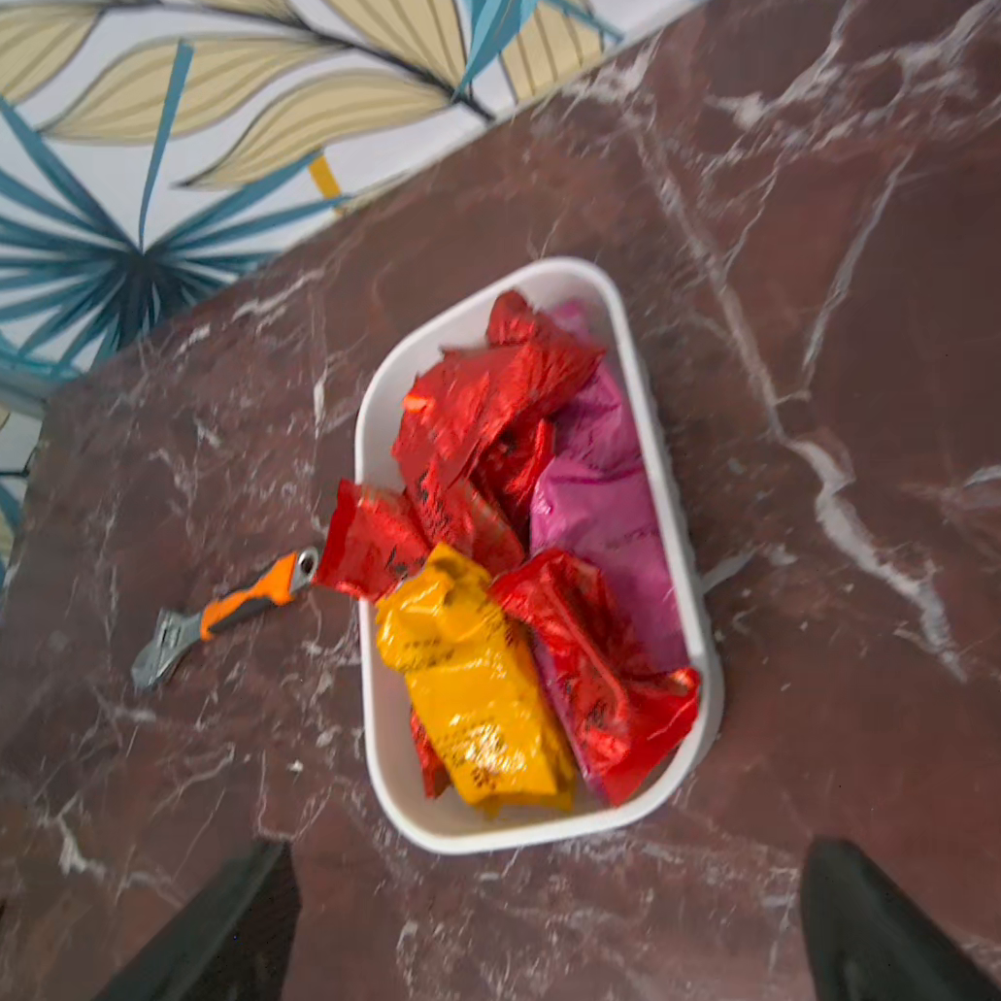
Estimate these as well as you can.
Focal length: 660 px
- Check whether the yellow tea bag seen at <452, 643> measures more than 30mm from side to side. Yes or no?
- Yes
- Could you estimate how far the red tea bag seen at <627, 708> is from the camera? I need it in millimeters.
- 223mm
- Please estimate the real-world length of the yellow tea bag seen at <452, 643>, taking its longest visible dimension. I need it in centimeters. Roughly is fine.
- 10cm
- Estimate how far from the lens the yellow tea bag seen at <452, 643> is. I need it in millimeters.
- 264mm
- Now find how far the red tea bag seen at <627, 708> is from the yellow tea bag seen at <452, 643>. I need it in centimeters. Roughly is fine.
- 8cm
